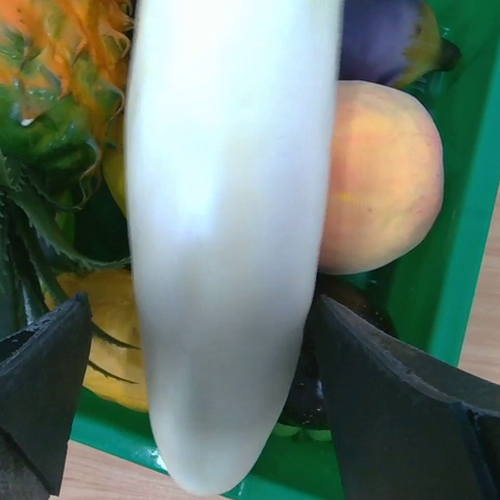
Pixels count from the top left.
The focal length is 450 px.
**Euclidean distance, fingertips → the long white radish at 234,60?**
3 in.

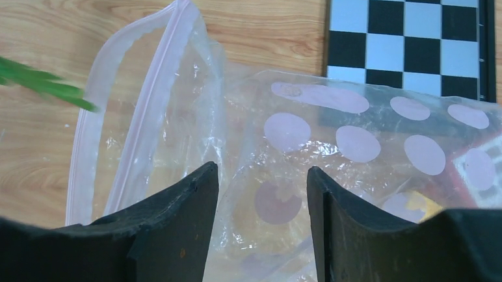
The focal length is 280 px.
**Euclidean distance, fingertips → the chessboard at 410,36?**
8 in.

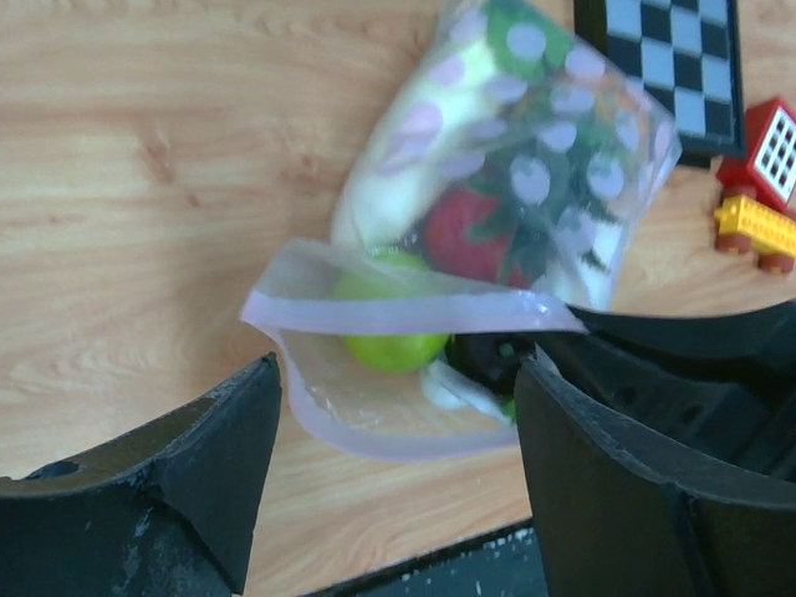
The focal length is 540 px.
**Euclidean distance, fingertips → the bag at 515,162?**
8 in.

